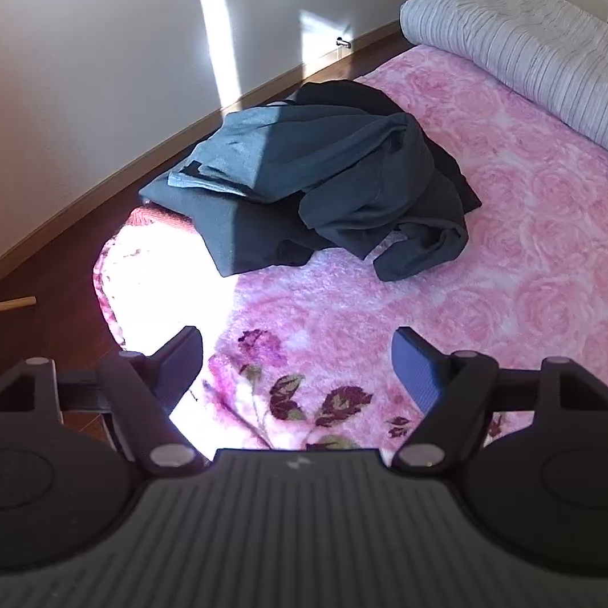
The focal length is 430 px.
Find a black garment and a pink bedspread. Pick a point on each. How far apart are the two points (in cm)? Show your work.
Black garment: pixel (288, 182), depth ≈ 47.1 cm
Pink bedspread: pixel (548, 275), depth ≈ 48.6 cm
Difference in the image plane ≈ 35.1 cm
Depth difference = 48.6 - 47.1 = 1.5 cm
Total distance = sqrt(difference in the image plane^2 + depth difference^2) = sqrt(35.1^2 + 1.5^2) = 35.1 cm
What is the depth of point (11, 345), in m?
1.10
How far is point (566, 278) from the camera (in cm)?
48.4
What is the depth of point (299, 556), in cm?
4.5
